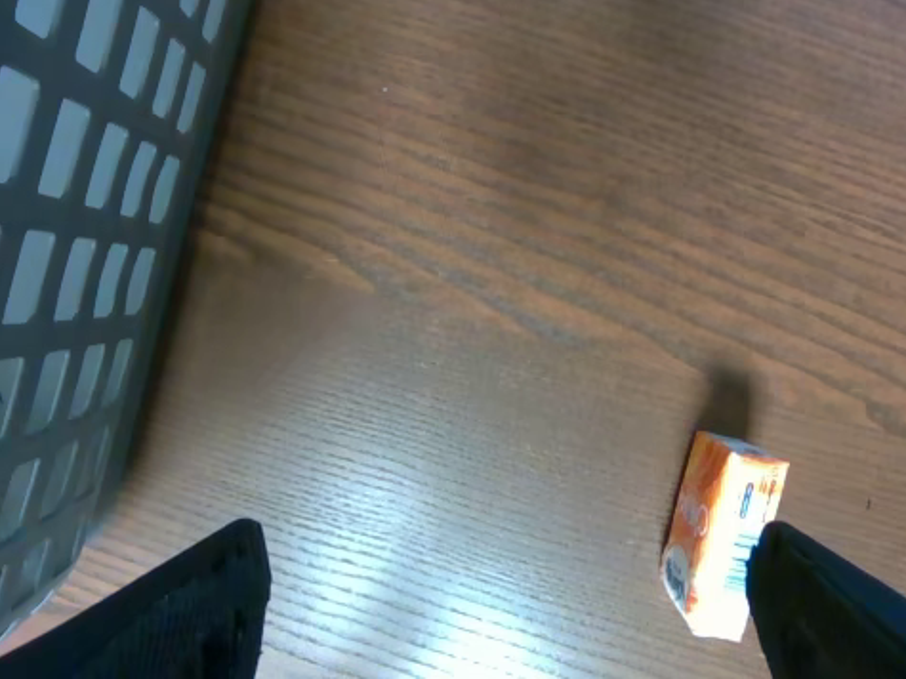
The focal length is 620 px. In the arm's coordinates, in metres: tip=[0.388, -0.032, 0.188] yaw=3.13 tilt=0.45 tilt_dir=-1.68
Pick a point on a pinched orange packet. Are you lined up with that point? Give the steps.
Pinched orange packet: at (731, 491)
Spot straight below the gripper: (482, 404)
Offset right in the picture ≈ 0.098 m
Offset up in the picture ≈ -0.027 m
Picture right, in the arm's axes = (cos(yaw), sin(yaw)) = (cos(3.13), sin(3.13)) = (-1.000, 0.012)
Picture up, in the arm's axes = (-sin(yaw), cos(yaw)) = (-0.012, -1.000)
Move = offset right × picture right + offset up × picture up = 0.098 × (-1.000, 0.012) + (-0.027) × (-0.012, -1.000) = (-0.098, 0.028) m
Target = tip + move = (0.388, -0.032) + (-0.098, 0.028) = (0.290, -0.004) m
Distance to move = √((-0.098)² + 0.028²) = 0.102 m
Lined up (within 0.02 m)? 0.102 ≥ 0.02, so no
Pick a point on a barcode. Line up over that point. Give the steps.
Barcode: at (731, 576)
Spot straight below the gripper: (482, 404)
Offset right in the picture ≈ 0.099 m
Offset up in the picture ≈ -0.061 m
Picture right, in the arm's axes = (cos(yaw), sin(yaw)) = (cos(3.13), sin(3.13)) = (-1.000, 0.012)
Picture up, in the arm's axes = (-sin(yaw), cos(yaw)) = (-0.012, -1.000)
Move = offset right × picture right + offset up × picture up = 0.099 × (-1.000, 0.012) + (-0.061) × (-0.012, -1.000) = (-0.098, 0.062) m
Target = tip + move = (0.388, -0.032) + (-0.098, 0.062) = (0.290, 0.030) m
Distance to move = √((-0.098)² + 0.062²) = 0.116 m
Lined up to begin with (within 0.02 m)? 0.116 ≥ 0.02, so no
